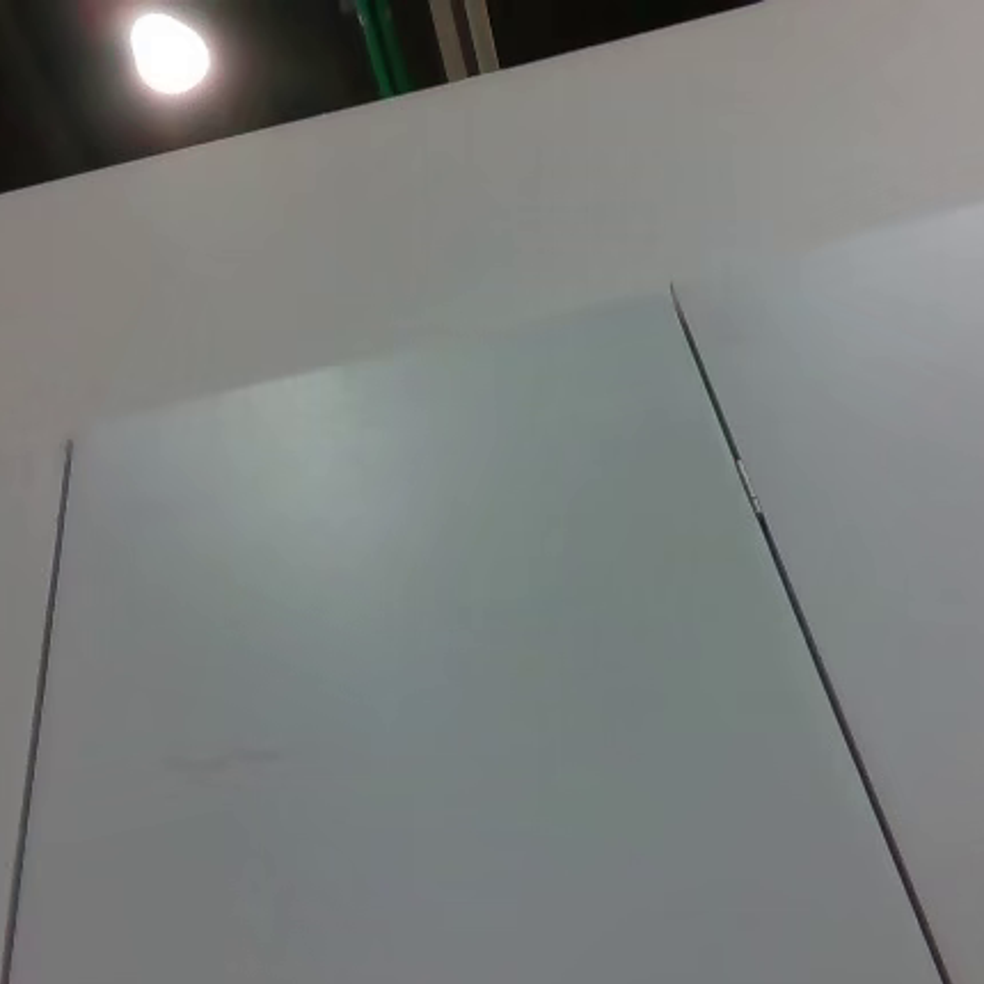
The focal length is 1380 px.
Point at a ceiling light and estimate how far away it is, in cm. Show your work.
Location: (175, 58)
Edge pixels: (133, 54), (209, 54)
Apparent span = 209 - 133 = 76 px
Physical span ≈ 15.1 cm
Depth = focal length * physical span / apparent span = 1380 * 15.1 / 76 = 274.2 cm
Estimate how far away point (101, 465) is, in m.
0.888
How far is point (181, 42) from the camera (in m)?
2.865
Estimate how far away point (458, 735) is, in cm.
68.3
